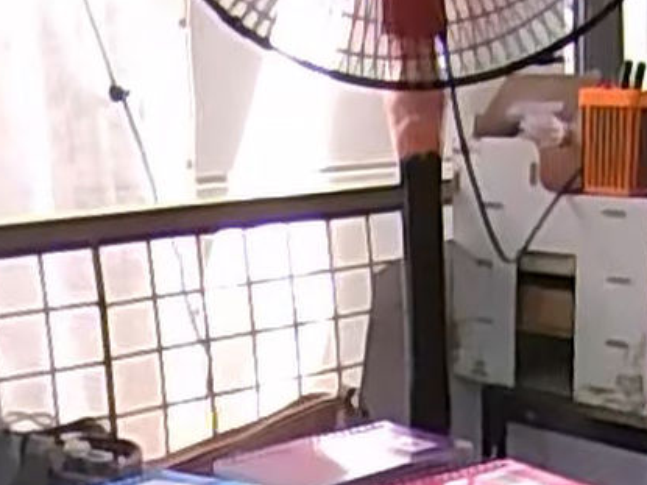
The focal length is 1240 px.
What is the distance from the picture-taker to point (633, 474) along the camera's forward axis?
153.2cm

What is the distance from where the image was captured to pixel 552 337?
1308mm

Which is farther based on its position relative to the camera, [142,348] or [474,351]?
[474,351]

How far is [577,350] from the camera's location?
1274mm

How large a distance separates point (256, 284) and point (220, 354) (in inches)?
3.16

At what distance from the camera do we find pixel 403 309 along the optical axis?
128.0 centimetres

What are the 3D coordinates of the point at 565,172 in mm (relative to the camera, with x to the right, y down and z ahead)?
(253, -73, 1301)

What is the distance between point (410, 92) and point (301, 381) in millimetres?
409

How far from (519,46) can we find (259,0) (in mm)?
218

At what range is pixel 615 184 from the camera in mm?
1299

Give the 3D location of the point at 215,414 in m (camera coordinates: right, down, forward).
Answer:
(-0.109, 0.174, 1.255)

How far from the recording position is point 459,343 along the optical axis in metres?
1.375

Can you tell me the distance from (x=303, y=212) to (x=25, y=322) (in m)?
0.320

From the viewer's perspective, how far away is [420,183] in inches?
44.25

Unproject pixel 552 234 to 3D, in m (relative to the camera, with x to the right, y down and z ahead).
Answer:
(0.236, -0.008, 1.275)

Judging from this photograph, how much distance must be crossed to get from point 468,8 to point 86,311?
0.449 m

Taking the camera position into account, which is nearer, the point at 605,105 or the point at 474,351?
the point at 605,105

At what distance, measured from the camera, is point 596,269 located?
1.245 m

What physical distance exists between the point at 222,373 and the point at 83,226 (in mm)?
219

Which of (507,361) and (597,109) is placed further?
(507,361)

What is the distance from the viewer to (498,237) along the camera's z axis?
1.349m
